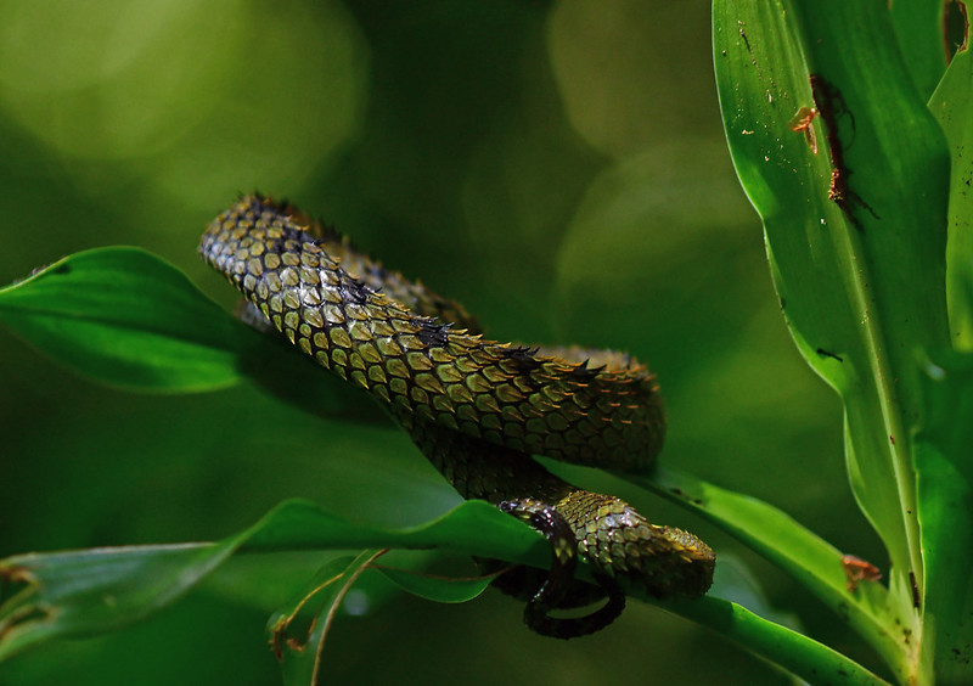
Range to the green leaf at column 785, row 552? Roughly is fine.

Approximately 212 millimetres.

